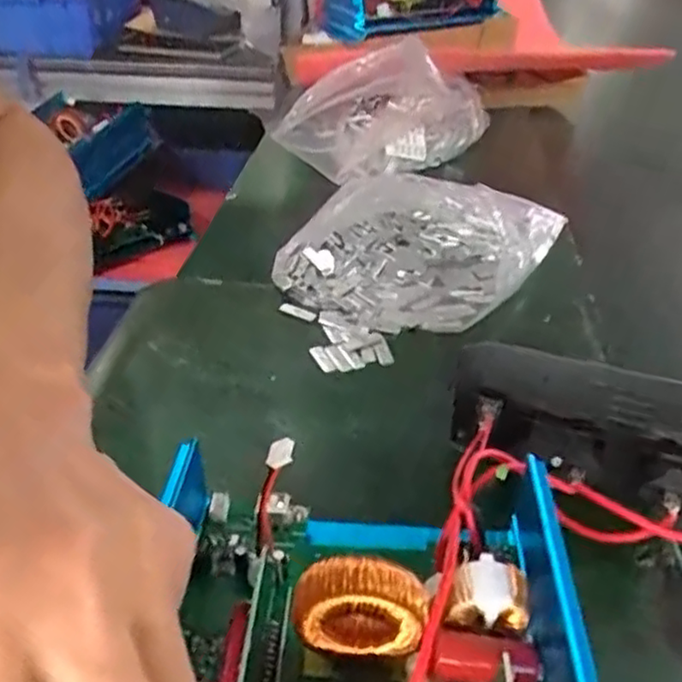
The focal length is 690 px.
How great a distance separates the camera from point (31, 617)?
14.0 cm

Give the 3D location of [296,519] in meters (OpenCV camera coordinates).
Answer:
(-0.018, 0.073, 0.281)

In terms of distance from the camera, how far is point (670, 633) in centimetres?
25.8

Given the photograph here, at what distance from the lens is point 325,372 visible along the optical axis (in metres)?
0.393

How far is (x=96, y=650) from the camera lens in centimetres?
14.4

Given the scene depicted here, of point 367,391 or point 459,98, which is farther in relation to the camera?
point 459,98

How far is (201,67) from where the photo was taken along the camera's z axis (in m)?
0.943

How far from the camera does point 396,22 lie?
63.7 cm

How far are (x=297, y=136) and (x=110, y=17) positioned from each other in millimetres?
560

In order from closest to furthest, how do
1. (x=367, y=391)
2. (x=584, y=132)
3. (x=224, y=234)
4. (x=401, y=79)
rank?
(x=367, y=391), (x=401, y=79), (x=584, y=132), (x=224, y=234)

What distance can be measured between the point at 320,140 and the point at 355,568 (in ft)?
1.429

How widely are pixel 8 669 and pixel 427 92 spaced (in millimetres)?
536

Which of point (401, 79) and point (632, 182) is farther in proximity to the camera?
point (632, 182)

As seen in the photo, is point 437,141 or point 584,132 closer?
point 437,141

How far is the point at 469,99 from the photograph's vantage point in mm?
646

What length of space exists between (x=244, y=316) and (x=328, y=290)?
0.058 metres

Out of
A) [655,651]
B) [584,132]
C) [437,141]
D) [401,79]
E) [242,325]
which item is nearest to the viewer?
[655,651]

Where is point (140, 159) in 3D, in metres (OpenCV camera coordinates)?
(-0.252, -0.227, 0.859)

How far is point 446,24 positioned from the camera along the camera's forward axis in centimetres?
65.7

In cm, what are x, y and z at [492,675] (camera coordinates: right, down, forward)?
(4.7, 10.3, 21.2)

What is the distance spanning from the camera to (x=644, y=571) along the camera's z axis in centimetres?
28.0

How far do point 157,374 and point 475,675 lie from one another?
0.250 meters

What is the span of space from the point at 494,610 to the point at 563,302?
0.268 m
